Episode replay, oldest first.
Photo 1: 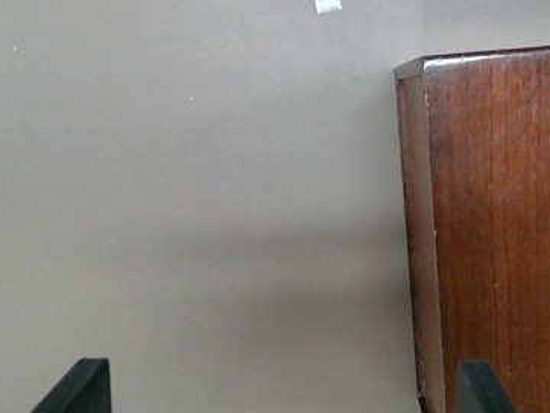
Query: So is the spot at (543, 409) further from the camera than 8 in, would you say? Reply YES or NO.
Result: YES
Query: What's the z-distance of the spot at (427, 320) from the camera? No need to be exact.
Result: 18 in
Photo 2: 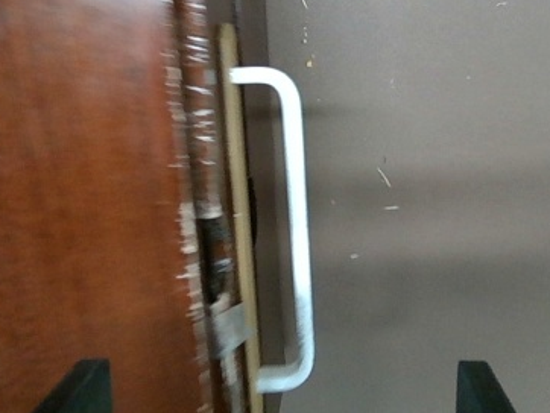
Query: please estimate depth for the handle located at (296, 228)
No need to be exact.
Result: 12 in
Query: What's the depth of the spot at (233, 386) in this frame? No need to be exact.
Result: 11 in
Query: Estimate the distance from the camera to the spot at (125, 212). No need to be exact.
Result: 9 in
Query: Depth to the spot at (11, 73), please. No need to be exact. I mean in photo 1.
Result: 23 in
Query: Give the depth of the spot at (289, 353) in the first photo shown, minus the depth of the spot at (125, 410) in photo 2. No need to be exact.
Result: 14 in
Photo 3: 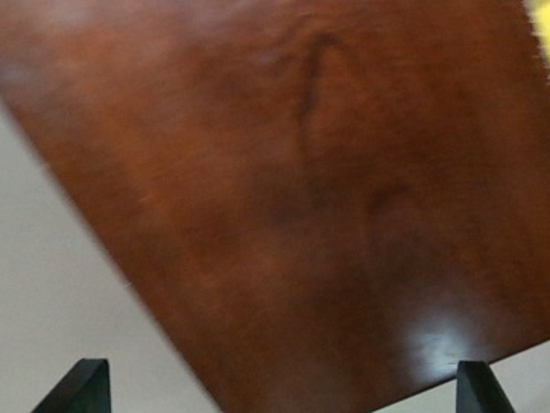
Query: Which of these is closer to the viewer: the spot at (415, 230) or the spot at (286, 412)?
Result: the spot at (415, 230)
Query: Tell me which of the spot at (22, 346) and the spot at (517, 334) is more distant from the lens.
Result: the spot at (22, 346)
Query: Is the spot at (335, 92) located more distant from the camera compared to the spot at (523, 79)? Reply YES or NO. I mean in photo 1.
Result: YES
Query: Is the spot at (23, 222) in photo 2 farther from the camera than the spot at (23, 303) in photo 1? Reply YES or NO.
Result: NO
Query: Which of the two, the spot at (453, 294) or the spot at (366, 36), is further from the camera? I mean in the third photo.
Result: the spot at (453, 294)
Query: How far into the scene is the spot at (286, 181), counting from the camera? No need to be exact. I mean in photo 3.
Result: 12 in
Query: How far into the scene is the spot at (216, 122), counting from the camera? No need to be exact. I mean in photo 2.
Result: 10 in
